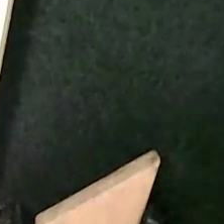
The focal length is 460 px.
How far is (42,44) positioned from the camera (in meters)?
0.10

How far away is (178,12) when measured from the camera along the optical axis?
0.10 meters

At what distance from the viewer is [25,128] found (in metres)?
0.10

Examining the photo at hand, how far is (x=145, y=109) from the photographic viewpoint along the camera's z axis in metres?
0.10

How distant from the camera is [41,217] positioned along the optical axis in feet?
0.37

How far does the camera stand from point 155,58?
10.2 cm

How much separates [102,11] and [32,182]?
0.04 meters

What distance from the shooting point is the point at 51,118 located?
104 mm

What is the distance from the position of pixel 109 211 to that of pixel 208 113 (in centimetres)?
3.2

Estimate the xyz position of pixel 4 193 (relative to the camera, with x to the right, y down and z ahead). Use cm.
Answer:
(-2.6, 2.0, 11.0)

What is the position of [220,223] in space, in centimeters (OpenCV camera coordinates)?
(2.7, 2.8, 11.7)

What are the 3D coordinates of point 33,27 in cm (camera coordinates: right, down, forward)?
(-1.6, -1.8, 9.7)

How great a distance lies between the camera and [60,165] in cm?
10.8

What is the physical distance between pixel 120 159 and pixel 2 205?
31mm

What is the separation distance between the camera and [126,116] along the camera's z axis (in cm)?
10.6

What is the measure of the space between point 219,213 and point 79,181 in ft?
0.12

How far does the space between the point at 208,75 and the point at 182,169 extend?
2.3 centimetres
